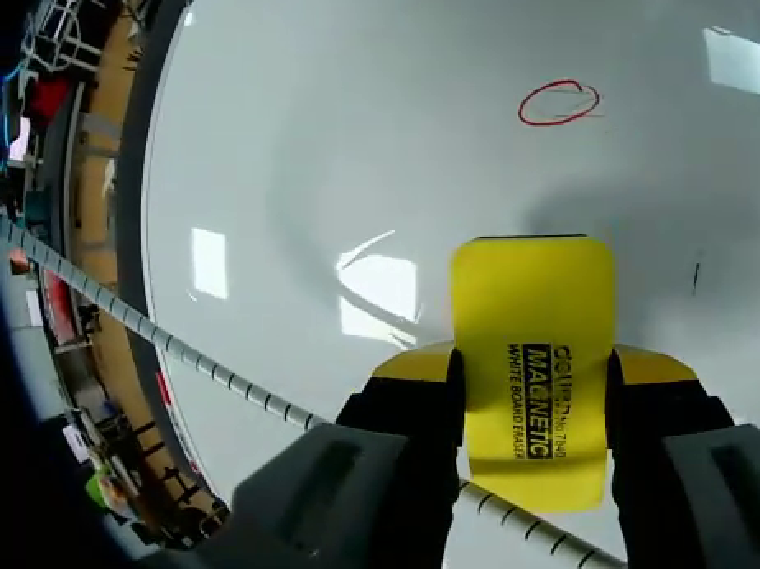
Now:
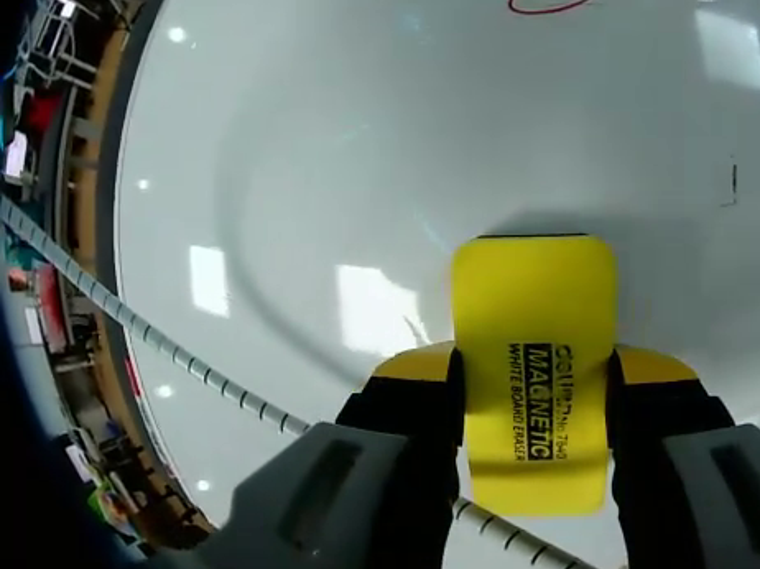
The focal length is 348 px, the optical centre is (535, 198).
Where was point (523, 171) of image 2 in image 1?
hidden
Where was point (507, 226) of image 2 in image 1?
hidden
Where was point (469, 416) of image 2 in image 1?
on the gripper
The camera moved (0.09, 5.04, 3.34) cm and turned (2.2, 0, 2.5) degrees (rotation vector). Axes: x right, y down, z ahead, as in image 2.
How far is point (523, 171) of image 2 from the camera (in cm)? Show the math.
Same point in image 1: hidden, so can't triangulate
Depth by eye: about 12.8 cm
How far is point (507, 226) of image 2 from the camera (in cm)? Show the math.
Same point in image 1: hidden, so can't triangulate
Depth by eye: about 12.6 cm
